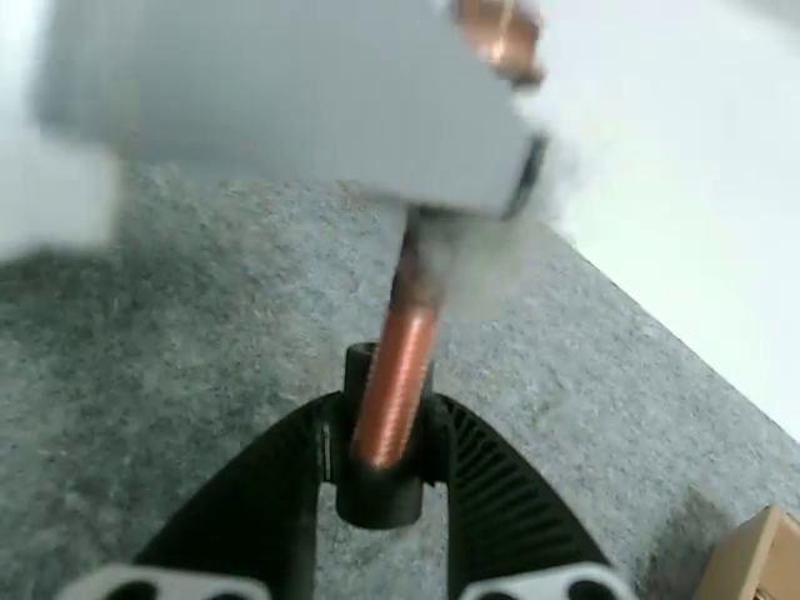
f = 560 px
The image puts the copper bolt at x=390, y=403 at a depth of 0.112 m.
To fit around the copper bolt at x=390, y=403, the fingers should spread 0.011 m.
